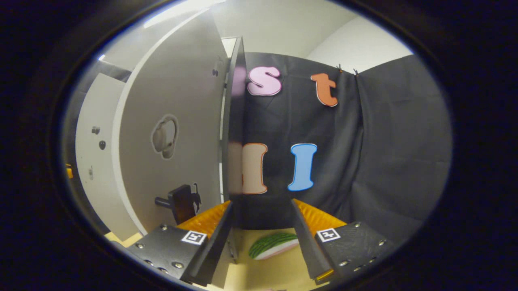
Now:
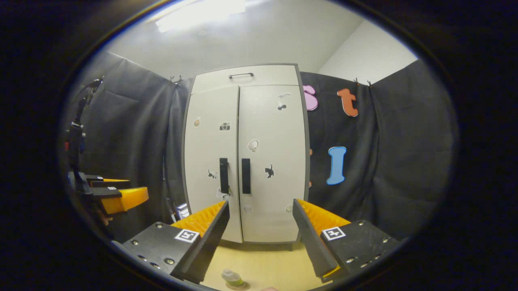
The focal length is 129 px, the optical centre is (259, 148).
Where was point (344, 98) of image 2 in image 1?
[320, 83]
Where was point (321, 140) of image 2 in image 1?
[283, 133]
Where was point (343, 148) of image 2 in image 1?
[313, 146]
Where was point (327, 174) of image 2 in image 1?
[289, 177]
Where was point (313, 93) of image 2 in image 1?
[277, 76]
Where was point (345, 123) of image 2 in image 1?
[318, 115]
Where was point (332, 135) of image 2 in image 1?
[299, 128]
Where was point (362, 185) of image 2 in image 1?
[337, 193]
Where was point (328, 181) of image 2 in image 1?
[290, 186]
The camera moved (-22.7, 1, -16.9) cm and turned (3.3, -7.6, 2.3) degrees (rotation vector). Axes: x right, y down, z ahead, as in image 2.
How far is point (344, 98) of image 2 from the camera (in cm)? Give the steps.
In image 1: (320, 83)
Lens distortion: too large to triangulate
Depth by eye ≈ 81.4 cm
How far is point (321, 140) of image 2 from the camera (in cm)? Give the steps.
In image 1: (283, 133)
Lens distortion: too large to triangulate
Depth by eye ≈ 83.2 cm
